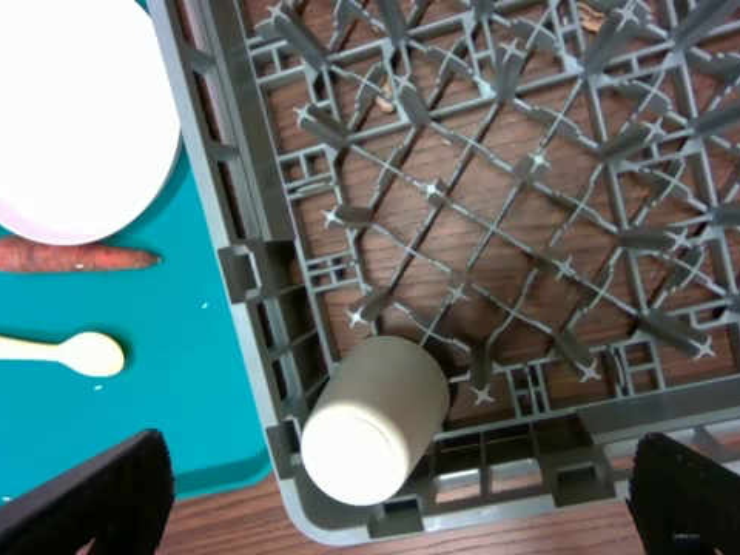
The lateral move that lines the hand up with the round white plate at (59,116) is 250 mm to the left.
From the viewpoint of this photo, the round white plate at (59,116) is 361 mm away.
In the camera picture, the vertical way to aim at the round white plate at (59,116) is up.
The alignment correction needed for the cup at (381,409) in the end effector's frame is 9 mm to the left and 91 mm down.
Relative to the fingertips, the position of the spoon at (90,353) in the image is higher.
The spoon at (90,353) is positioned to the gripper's left.
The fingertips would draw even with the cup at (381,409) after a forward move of 125 mm.
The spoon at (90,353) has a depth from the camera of 365 mm.
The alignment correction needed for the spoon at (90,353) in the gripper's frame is 229 mm to the left and 133 mm down.
